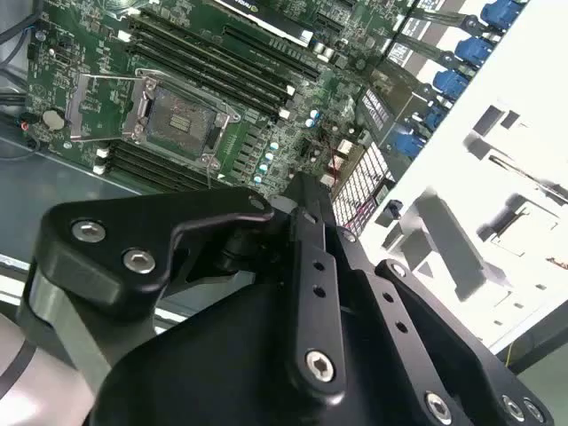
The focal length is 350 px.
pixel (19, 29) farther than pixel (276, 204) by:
0.139 metres.
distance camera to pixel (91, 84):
0.327 metres.
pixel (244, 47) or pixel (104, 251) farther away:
Pixel (244, 47).
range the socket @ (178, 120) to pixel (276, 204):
0.243 metres.
